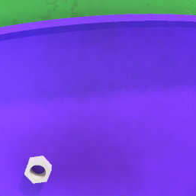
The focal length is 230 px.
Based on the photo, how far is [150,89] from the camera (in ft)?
0.510

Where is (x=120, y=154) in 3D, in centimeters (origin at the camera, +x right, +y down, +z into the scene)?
(1.7, 3.9, 15.9)

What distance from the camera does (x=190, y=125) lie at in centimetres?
16.5

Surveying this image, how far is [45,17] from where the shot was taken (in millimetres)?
140

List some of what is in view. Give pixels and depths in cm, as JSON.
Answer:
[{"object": "tray", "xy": [71, 113], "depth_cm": 14.8}, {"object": "nut", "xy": [35, 175], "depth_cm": 14.6}]

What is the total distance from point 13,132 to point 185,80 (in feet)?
0.411

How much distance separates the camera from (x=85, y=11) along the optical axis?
0.471 ft

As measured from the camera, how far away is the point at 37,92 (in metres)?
0.143

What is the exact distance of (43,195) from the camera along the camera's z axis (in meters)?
0.154

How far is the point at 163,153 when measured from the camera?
0.164m

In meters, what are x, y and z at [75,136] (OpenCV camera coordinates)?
(-0.014, 0.025, 0.151)

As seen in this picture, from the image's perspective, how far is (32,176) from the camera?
0.468 feet
